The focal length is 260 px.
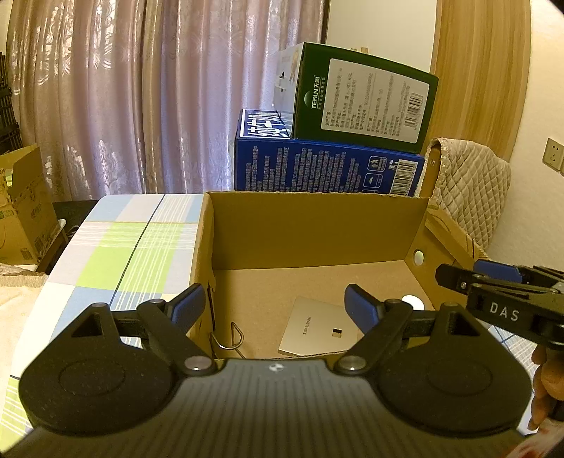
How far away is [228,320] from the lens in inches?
12.25

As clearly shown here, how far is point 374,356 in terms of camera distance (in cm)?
6.2

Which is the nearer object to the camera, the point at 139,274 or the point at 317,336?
the point at 317,336

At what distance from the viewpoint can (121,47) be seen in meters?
0.910

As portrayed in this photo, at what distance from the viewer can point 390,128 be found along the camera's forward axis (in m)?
0.323

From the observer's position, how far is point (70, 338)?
56 millimetres

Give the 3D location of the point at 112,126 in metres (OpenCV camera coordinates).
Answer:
(-0.865, -0.516, 1.130)

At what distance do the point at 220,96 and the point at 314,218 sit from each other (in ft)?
3.537

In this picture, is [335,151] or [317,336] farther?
[335,151]

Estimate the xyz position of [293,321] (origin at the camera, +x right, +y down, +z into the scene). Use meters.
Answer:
(0.022, 0.123, 0.315)

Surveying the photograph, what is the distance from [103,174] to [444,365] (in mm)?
1623

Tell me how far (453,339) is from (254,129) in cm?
34.9

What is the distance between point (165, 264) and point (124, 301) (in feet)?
0.302

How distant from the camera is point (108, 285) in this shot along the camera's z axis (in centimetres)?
32.3

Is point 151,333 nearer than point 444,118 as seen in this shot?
Yes

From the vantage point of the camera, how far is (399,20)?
528 millimetres

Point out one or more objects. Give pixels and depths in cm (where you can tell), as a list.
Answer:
- blue carton (328, 169): 34.6 cm
- wire clip (231, 336)
- green carton (363, 93): 29.2 cm
- open cardboard box (317, 229): 36.0 cm
- flat gold TP-LINK panel (316, 326): 31.0 cm

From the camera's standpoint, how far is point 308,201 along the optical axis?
13.12 inches
